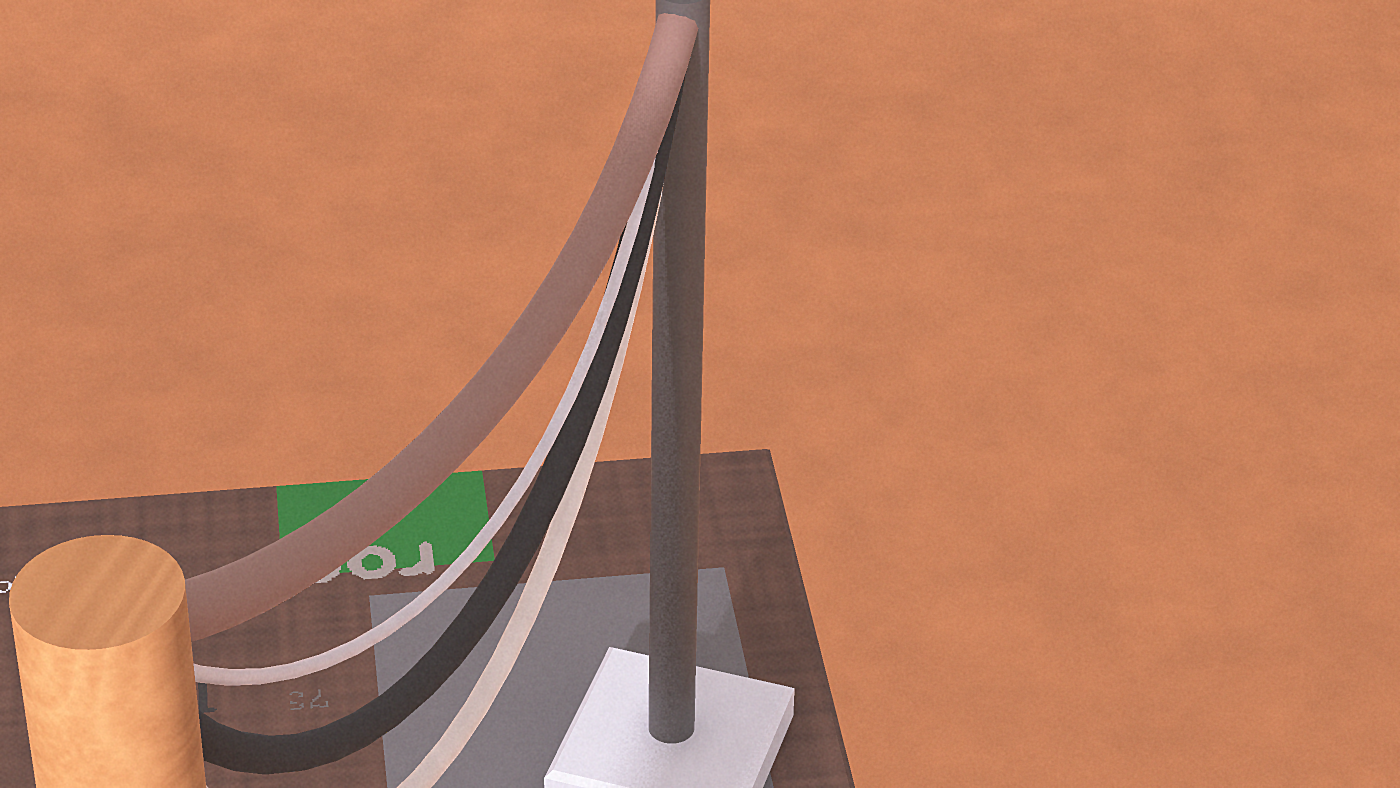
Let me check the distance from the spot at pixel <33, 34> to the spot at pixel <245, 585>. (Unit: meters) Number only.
1.94

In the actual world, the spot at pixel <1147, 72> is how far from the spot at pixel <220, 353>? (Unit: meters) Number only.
0.74

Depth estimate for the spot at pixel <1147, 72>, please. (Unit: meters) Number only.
2.45

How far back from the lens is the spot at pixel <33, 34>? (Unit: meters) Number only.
2.46

